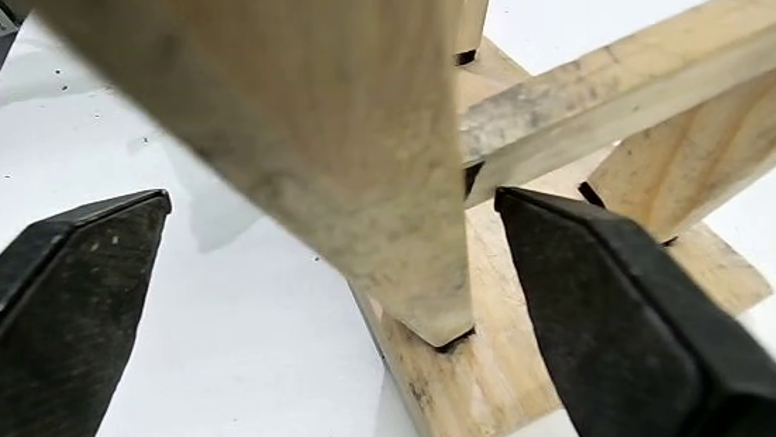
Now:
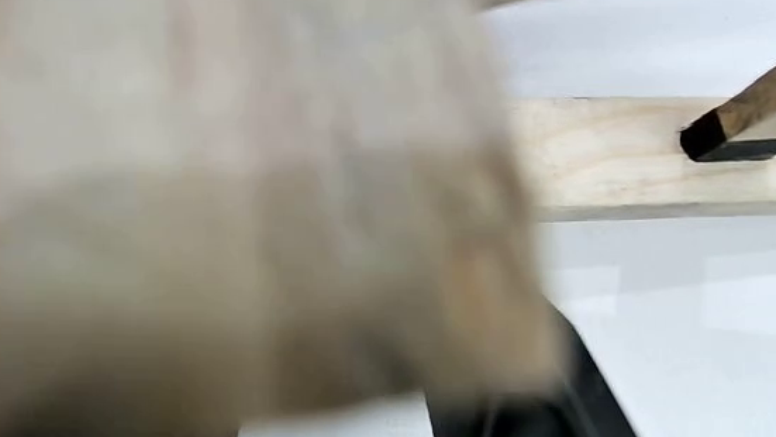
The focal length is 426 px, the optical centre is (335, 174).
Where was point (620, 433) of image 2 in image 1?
on the gripper
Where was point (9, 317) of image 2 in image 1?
out of view
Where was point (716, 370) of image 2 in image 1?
out of view
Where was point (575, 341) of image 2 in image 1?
on the gripper
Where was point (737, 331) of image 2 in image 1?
out of view
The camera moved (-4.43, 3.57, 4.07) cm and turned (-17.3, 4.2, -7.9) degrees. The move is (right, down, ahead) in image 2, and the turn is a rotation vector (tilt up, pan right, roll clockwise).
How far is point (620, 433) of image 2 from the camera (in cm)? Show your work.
In image 1: it moves with the camera, so can't triangulate
Depth ≈ 5.4 cm
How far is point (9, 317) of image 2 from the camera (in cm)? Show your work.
In image 1: out of view, so can't triangulate
Depth ≈ 6.8 cm
